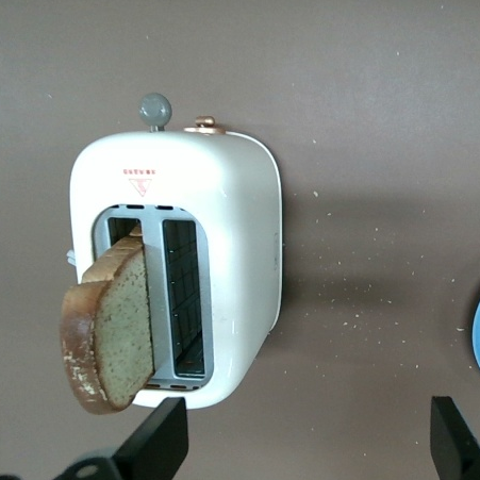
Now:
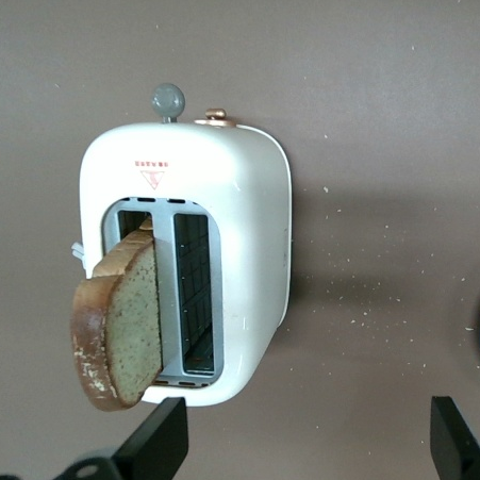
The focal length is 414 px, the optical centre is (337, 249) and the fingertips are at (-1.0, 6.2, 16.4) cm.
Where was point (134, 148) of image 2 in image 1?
[122, 157]
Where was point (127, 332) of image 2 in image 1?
[116, 336]
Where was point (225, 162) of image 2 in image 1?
[211, 169]
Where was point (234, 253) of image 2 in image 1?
[222, 258]
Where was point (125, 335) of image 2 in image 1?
[115, 339]
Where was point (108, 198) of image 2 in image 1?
[97, 206]
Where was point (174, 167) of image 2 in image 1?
[161, 175]
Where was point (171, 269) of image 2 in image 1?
[161, 274]
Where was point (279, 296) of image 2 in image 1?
[270, 299]
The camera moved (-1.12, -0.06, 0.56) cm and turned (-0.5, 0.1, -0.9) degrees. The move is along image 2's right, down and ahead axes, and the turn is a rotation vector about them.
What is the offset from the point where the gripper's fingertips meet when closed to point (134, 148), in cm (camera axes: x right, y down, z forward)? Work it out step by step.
Same point in image 1: (122, 157)
Lens distortion: small
Corrected for the turn = (122, 157) rotated by (0.5, -0.1, 0.9) degrees = (122, 150)
Parallax in x = 122 - 134 = -12 px
Pixels from centre = 122 - 337 = -215 px
Depth = (focal length · move right - pixels from centre · move ahead) / parallax = (414 · (-1.12) - (-215) · 0.56) / (-12) = (-463.68 - (-120.4)) / (-12) = -343.28 / (-12) = 28.6 cm
Right of the camera ≈ -14.2 cm
Down from the camera ≈ -7.1 cm
Offset = (right, down, depth) - fingertips = (-14.2, -7.1, 28.6) - (-1.0, 6.2, 16.4) = (-13.2, -13.3, 12.2) cm
If I closed now, would that point be between the fingertips? no
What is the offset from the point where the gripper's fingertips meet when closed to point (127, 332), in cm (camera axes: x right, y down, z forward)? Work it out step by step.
Same point in image 1: (116, 336)
Lens distortion: small
Corrected for the turn = (116, 336) rotated by (0.5, -0.1, 0.9) degrees = (114, 329)
Parallax in x = 114 - 127 = -13 px
Pixels from centre = 114 - 337 = -223 px
Depth = (focal length · move right - pixels from centre · move ahead) / parallax = (414 · (-1.12) - (-223) · 0.56) / (-13) = (-463.68 - (-124.88)) / (-13) = -338.8 / (-13) = 26.1 cm
Right of the camera ≈ -13.4 cm
Down from the camera ≈ 5.3 cm
Offset = (right, down, depth) - fingertips = (-13.4, 5.3, 26.1) - (-1.0, 6.2, 16.4) = (-12.4, -0.9, 9.7) cm
If I closed now, would that point be between the fingertips? no
